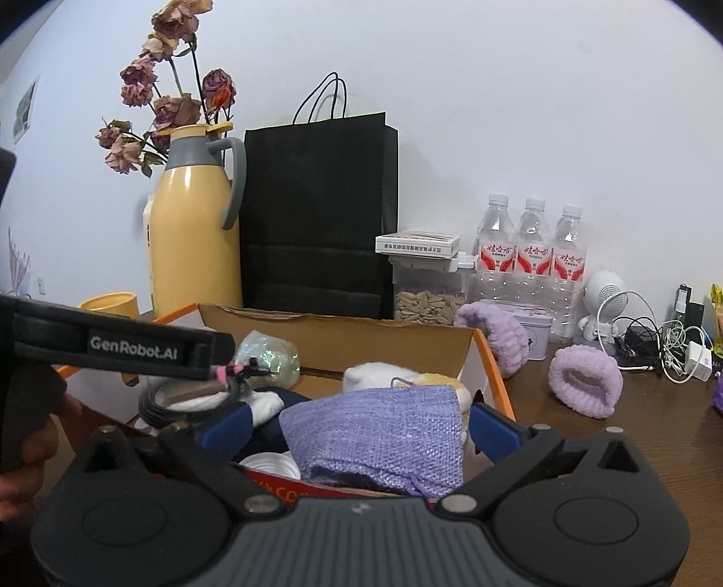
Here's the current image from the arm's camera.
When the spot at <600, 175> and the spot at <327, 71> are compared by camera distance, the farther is the spot at <327, 71>.
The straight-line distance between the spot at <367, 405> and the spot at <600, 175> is 55.9cm.
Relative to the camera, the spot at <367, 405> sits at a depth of 18.2cm.
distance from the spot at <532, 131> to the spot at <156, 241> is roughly 60.8cm
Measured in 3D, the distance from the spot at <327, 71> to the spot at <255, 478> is 65.2cm.
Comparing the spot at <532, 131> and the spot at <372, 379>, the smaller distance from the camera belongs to the spot at <372, 379>.
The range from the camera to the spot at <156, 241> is 39.3cm.
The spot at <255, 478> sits 13.4cm from the camera.
